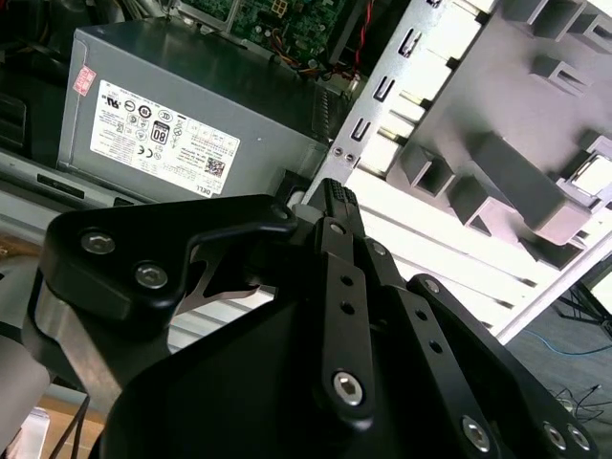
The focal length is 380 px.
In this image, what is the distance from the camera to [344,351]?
71mm

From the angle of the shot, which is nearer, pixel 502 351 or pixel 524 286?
pixel 502 351

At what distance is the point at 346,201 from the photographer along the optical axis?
0.154 m

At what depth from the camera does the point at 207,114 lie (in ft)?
0.663

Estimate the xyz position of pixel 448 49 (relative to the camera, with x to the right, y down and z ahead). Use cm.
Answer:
(12.3, -15.3, 32.3)

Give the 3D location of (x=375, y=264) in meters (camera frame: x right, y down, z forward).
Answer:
(0.021, 0.011, 0.115)

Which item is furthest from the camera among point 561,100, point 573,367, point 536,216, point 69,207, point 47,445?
point 573,367

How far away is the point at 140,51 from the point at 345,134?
0.116m

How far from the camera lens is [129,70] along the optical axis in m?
0.192

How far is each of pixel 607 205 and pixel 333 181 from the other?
391 mm

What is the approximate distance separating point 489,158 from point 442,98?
69 millimetres

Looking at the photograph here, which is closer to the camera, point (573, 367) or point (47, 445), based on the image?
point (47, 445)

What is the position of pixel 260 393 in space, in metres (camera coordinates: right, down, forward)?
(-0.008, 0.028, 0.064)

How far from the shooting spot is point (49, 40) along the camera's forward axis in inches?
12.60

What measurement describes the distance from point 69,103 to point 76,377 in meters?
0.174

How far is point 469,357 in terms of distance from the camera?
9.8 cm

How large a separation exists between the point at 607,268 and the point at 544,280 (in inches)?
46.00

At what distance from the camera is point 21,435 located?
845 mm

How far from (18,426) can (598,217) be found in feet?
2.146

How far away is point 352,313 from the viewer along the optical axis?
84mm

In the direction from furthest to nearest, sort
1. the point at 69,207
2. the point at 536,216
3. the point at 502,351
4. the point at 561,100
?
the point at 561,100
the point at 536,216
the point at 69,207
the point at 502,351

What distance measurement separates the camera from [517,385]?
86 millimetres

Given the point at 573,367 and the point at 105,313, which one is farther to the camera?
the point at 573,367
